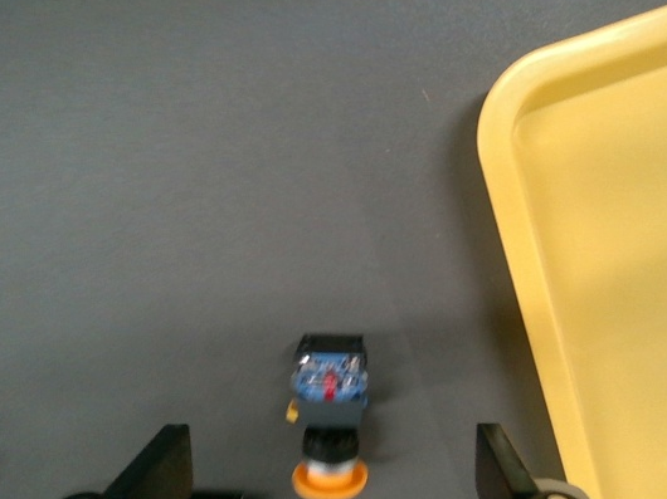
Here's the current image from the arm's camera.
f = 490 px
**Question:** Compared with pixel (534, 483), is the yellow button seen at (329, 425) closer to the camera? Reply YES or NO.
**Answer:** NO

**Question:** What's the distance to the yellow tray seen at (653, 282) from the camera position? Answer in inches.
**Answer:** about 9.6 in

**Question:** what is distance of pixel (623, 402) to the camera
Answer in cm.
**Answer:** about 25.6 cm

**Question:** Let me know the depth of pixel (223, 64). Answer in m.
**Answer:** about 0.237 m

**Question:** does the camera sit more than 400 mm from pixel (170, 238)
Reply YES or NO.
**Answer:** NO

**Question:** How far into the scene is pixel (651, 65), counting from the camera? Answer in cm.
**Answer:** about 22.4 cm

